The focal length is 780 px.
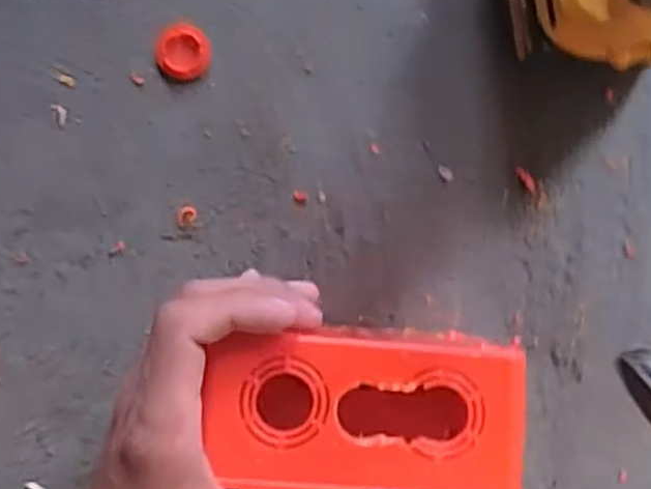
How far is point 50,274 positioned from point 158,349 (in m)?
0.164

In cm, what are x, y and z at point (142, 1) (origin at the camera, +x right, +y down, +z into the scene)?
(-9.3, -12.4, 39.8)

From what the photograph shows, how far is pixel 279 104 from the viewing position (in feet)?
1.321

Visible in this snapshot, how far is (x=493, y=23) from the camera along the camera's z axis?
0.397m

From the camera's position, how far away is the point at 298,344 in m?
0.290

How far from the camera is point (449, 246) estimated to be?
1.331 feet

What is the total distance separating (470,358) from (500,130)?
157 millimetres

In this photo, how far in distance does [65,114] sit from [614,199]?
288mm

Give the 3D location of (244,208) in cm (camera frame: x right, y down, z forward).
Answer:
(-4.2, -1.9, 40.8)

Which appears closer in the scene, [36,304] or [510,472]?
[510,472]

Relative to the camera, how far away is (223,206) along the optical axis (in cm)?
40.8

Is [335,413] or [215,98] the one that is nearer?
[335,413]

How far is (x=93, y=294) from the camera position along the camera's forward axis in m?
0.408

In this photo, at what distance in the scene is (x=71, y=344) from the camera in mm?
410

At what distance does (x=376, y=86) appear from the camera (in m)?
0.399

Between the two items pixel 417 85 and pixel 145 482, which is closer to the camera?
pixel 145 482

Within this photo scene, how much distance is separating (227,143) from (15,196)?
0.110 meters

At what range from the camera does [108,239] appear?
1.343 feet

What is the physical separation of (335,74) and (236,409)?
0.188 m

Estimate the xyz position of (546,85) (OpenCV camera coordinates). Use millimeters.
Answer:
(116, -84, 399)

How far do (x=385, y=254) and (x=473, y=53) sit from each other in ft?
0.376
